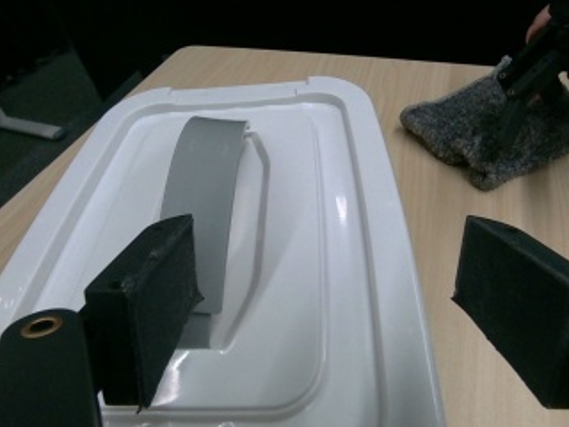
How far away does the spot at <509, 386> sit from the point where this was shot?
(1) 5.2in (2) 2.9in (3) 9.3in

3

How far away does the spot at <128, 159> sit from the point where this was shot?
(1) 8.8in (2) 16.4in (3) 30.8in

1

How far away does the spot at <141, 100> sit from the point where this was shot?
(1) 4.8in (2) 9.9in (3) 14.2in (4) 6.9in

2

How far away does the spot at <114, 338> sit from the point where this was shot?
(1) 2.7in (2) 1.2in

1

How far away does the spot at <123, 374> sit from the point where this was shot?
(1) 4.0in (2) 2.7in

2

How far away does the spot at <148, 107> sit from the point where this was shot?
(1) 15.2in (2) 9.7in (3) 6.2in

2

